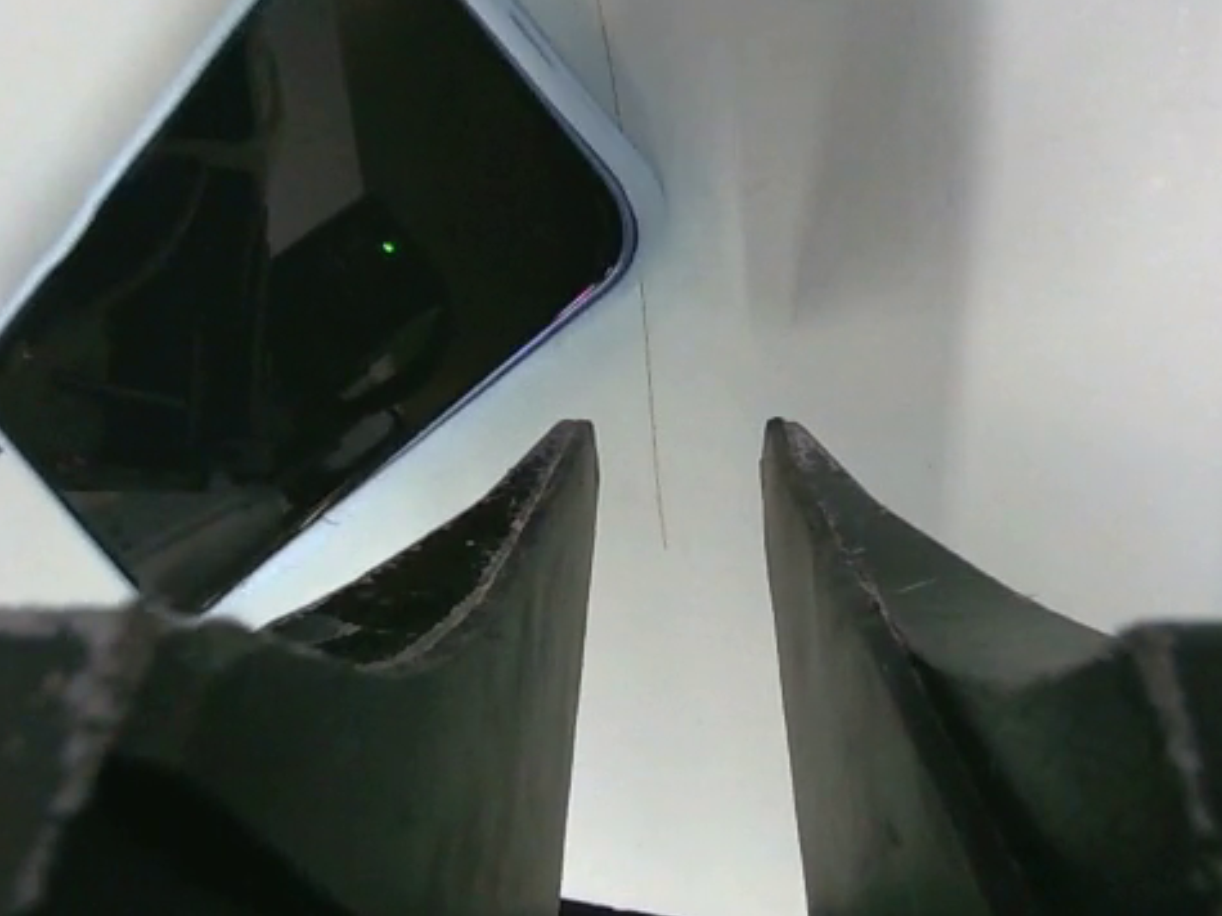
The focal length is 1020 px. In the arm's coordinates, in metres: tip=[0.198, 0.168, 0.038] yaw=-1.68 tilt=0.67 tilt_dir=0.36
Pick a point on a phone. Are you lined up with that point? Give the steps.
Phone: at (315, 348)
Where the gripper would land if lowered vertically: (724, 363)
Error right in the picture ~ -0.076 m
Error up in the picture ~ -0.001 m
Picture right, in the arm's axes = (cos(yaw), sin(yaw)) = (cos(-1.68), sin(-1.68)) = (-0.109, -0.994)
Picture up, in the arm's axes = (-sin(yaw), cos(yaw)) = (0.994, -0.109)
Move = error right * picture right + error up * picture up = -0.076 * (-0.109, -0.994) + (-0.001) * (0.994, -0.109) = (0.007, 0.076) m
Goal = tip + move = (0.198, 0.168) + (0.007, 0.076) = (0.205, 0.244) m
Distance to move = sqrt(0.007**2 + 0.076**2) = 0.076 m
Lined up (within 0.02 m)? 0.076 >= 0.02, so no
